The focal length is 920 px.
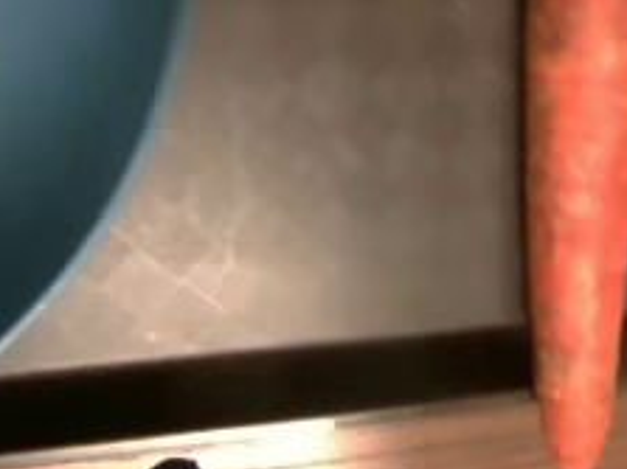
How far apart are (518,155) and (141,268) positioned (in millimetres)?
92

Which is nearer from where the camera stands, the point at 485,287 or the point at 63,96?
the point at 63,96

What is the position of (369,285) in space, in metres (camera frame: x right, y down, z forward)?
(0.014, 0.012, 0.226)

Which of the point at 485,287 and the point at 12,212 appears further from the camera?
the point at 485,287

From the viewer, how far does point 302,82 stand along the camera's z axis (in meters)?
0.204

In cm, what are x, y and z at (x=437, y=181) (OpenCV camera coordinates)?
(3.0, -1.3, 21.8)

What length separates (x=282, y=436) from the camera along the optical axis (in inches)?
8.84

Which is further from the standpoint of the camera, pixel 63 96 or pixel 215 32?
pixel 215 32

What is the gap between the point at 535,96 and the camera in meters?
0.195

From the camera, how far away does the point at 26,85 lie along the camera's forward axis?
0.178 meters

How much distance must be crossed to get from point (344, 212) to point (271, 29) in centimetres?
4.6

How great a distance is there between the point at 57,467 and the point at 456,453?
103 millimetres

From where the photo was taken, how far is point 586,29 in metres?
0.180

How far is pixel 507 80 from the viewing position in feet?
0.689

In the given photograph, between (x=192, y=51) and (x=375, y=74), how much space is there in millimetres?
40

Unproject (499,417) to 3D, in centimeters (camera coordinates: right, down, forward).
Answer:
(5.2, 5.0, 25.0)

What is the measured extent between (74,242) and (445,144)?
0.091 m

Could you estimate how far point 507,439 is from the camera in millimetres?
254

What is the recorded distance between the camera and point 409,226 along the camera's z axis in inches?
8.72

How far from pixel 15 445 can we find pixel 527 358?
12.4 centimetres

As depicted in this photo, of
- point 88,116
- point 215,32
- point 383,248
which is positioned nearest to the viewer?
point 88,116

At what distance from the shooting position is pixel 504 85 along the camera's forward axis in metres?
0.211

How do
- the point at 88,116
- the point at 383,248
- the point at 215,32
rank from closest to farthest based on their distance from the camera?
the point at 88,116 → the point at 215,32 → the point at 383,248
